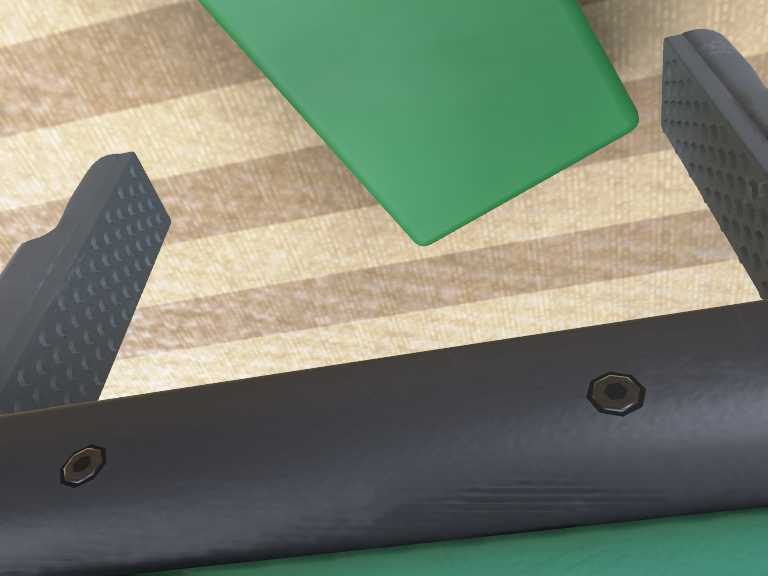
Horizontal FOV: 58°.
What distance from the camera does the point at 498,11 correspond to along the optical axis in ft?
0.55

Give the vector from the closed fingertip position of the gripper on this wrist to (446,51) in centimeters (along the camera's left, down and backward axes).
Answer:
(-1.4, -2.8, -2.6)

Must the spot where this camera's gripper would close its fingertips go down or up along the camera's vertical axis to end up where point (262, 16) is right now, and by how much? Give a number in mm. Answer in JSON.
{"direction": "up", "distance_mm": 34}

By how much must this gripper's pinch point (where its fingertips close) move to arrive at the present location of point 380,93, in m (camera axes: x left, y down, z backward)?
(0.003, -0.019, -0.034)

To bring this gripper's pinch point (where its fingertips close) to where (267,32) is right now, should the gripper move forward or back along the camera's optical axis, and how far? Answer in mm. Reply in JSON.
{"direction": "forward", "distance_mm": 24}

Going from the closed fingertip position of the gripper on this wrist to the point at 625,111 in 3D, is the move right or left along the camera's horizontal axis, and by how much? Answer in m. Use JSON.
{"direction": "right", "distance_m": 0.063}

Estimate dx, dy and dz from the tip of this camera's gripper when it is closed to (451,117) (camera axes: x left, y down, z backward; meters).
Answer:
(-0.016, -0.014, -0.038)

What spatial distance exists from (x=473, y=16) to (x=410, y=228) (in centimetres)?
6.6

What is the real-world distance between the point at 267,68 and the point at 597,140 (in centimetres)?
9.1

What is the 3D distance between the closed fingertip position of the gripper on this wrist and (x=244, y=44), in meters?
0.05

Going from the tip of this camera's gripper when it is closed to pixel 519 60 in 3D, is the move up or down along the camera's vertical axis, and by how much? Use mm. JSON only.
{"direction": "up", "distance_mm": 26}

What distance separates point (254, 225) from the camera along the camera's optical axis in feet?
0.84

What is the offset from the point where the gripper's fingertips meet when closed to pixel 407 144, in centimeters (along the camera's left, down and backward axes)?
(-0.5, -0.8, -4.4)

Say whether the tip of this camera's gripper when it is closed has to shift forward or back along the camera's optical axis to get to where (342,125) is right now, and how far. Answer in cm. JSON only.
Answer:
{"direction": "forward", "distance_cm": 4.0}

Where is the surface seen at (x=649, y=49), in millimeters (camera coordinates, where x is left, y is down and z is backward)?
(-80, -72, -210)

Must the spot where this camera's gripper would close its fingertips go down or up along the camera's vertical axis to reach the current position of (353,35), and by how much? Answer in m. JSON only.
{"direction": "up", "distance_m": 0.031}

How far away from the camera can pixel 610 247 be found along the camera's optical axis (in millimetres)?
260

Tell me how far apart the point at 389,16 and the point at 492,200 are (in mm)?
62

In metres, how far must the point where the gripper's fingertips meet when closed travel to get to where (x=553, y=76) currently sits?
0.06

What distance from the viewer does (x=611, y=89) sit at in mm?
182
